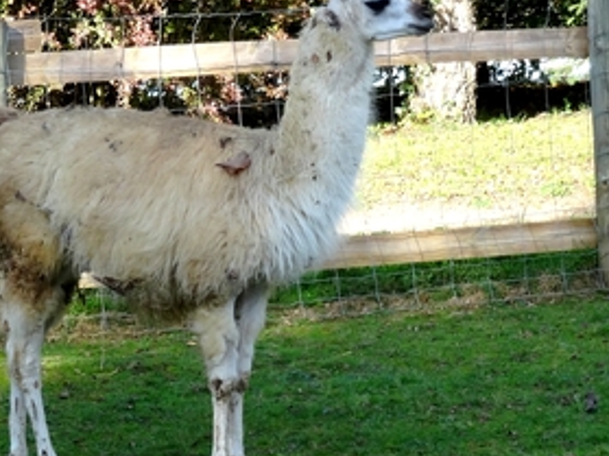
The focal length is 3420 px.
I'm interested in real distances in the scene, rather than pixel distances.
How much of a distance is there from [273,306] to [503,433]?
575cm

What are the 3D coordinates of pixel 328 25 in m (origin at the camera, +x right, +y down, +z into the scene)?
(0.09, -0.79, 13.32)

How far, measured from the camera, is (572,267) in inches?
799

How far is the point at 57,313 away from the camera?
14.2m

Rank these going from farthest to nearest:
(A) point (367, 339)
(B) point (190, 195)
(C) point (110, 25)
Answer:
(C) point (110, 25), (A) point (367, 339), (B) point (190, 195)

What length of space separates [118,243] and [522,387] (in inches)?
115

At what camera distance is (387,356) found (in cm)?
1722

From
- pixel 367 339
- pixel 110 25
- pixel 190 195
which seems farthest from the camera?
pixel 110 25

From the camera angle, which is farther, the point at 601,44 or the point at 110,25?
the point at 110,25

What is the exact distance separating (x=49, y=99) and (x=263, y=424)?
15.1 meters

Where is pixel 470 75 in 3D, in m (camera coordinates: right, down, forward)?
(1.59, -1.47, 32.79)

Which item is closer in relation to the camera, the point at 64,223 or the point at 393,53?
the point at 64,223

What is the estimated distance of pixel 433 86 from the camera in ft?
110

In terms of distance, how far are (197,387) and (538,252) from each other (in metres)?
3.58

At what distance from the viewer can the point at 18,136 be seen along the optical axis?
14.0 m

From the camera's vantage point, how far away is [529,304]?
19.4 m

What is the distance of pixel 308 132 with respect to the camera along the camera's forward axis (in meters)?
13.3

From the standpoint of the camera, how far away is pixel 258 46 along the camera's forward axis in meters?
18.7

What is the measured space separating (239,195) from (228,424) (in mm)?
903

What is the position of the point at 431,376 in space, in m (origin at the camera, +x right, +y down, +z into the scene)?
(0.60, 0.71, 16.25)

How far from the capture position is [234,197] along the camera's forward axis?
43.4 ft

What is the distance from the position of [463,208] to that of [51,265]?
30.8ft
